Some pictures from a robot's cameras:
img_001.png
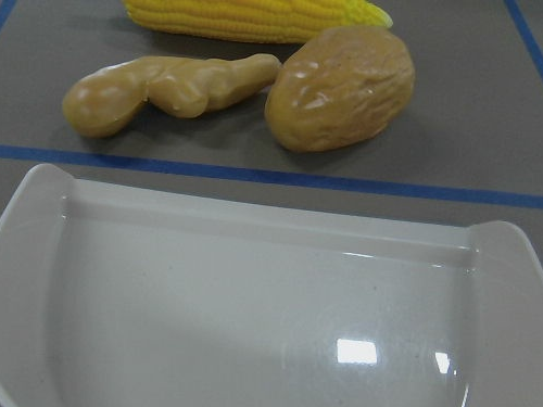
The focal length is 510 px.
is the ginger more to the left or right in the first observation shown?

left

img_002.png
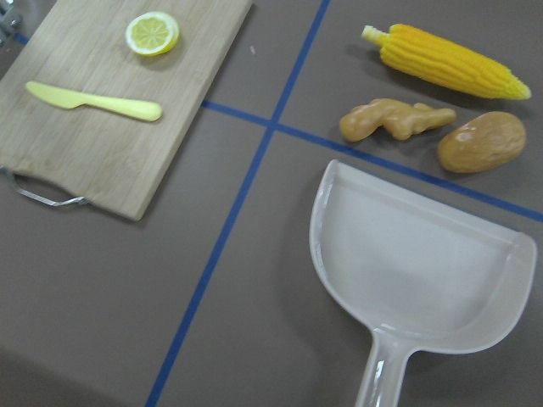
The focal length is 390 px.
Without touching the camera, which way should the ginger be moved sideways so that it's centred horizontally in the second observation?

left

